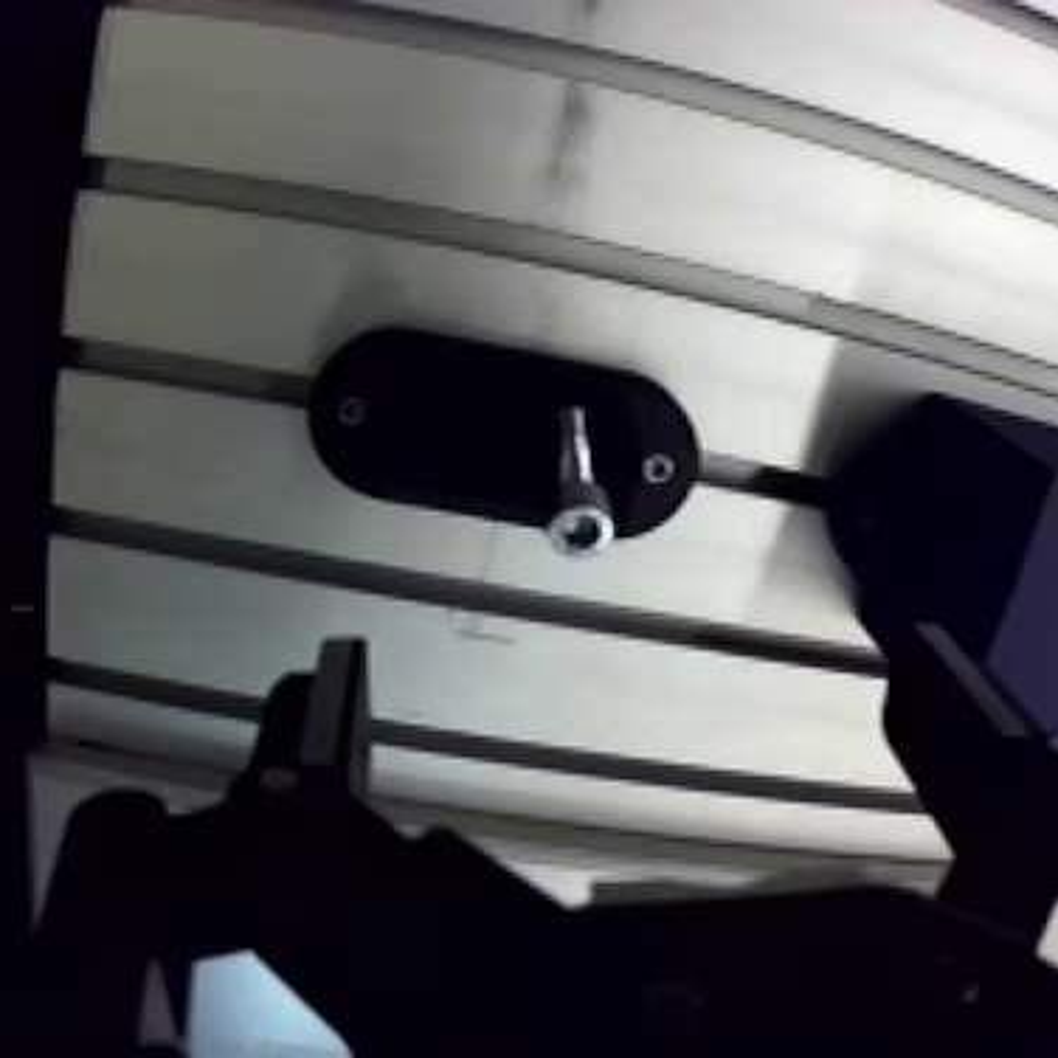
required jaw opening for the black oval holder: 0.04 m
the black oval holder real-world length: 0.11 m
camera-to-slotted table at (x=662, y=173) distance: 0.26 m
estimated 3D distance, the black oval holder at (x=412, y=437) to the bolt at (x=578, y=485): 0.05 m
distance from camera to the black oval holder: 0.28 m
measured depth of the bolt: 0.25 m
